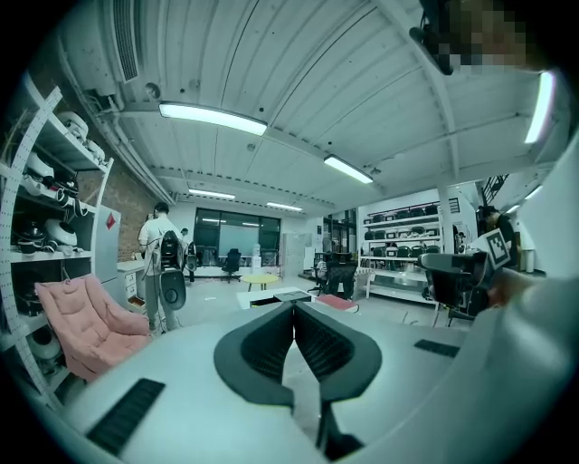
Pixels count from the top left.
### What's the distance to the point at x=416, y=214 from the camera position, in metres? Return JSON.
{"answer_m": 2.450}

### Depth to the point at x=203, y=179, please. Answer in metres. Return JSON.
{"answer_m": 2.961}

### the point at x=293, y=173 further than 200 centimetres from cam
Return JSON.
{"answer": true}

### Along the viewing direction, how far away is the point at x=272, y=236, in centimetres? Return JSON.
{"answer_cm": 568.1}

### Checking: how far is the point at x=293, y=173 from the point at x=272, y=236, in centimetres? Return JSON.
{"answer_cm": 311.6}

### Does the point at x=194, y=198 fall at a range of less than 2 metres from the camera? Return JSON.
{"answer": false}

